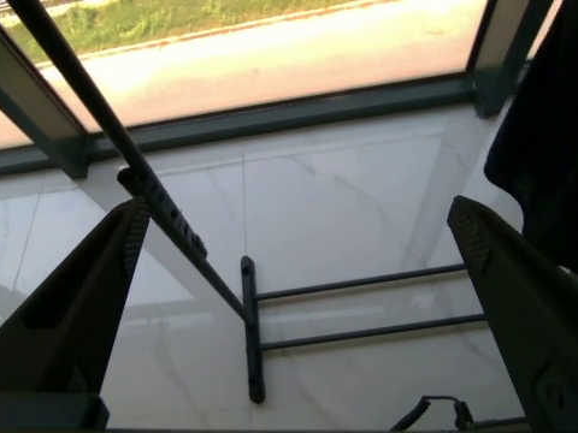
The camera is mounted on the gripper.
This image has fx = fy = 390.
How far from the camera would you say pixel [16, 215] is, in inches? Around 42.3 in.
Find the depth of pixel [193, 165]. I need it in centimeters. Around 108.4 cm.
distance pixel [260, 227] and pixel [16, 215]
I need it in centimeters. Around 71.1 cm.
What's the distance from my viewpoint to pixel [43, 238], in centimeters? Around 103.5 cm.
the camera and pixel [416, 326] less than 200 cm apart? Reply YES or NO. YES.
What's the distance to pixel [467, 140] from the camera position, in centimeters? Around 101.7 cm.
